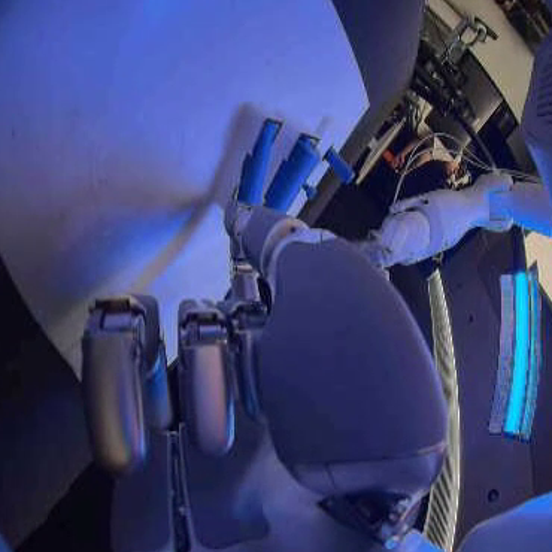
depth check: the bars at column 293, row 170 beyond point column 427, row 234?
No
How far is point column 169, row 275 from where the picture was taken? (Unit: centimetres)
About 13.7 cm
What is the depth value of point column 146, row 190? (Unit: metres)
About 0.075 m
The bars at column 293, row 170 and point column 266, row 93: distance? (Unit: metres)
About 0.048 m
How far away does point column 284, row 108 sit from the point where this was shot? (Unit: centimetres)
About 11.5 cm
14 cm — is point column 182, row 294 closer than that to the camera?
No
